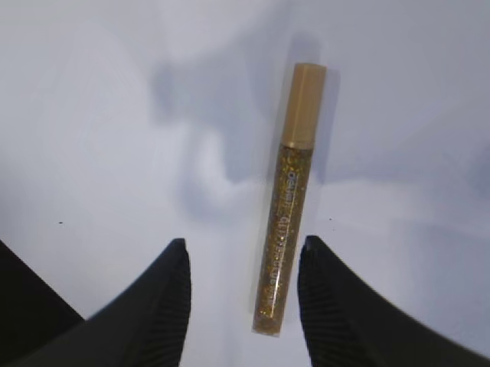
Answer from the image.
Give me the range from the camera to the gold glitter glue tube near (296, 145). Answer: About 15.1 cm.
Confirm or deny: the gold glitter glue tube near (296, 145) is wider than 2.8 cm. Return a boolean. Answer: False
